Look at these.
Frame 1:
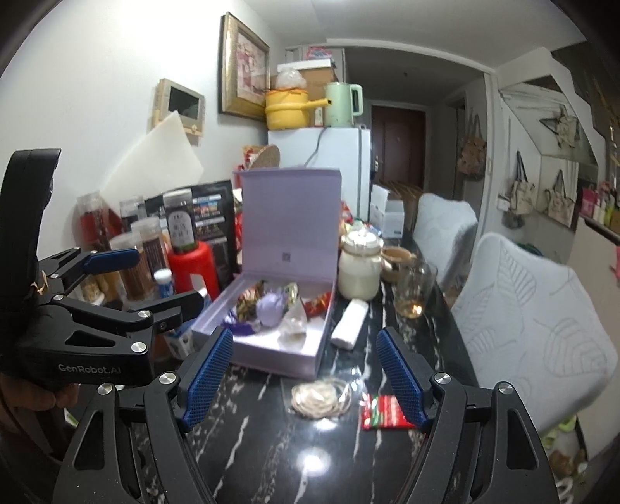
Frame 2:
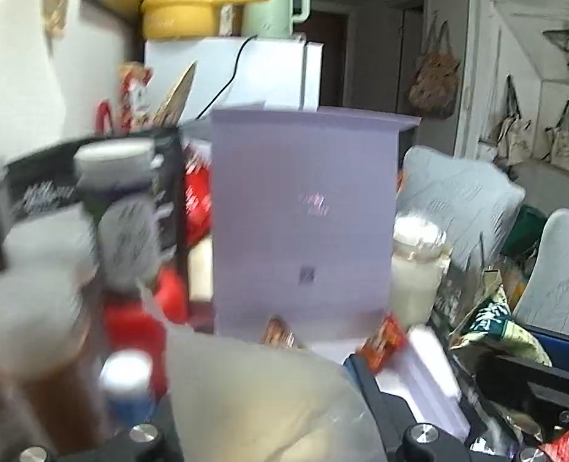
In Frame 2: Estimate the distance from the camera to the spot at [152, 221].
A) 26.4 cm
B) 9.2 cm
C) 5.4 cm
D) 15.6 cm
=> A) 26.4 cm
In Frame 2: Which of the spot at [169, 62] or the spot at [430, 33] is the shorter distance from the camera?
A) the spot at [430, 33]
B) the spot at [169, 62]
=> B) the spot at [169, 62]
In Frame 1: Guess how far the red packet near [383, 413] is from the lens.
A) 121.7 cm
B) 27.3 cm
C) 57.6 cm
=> B) 27.3 cm
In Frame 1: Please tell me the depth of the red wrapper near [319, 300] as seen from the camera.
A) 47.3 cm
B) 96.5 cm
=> A) 47.3 cm
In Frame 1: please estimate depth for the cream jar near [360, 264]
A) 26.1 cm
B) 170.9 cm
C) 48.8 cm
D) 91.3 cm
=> C) 48.8 cm
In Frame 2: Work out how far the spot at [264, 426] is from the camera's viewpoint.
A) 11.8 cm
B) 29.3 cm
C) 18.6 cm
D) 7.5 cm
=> D) 7.5 cm
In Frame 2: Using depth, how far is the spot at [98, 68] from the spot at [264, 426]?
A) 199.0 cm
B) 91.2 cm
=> B) 91.2 cm
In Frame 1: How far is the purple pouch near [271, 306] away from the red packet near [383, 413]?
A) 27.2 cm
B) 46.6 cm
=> A) 27.2 cm
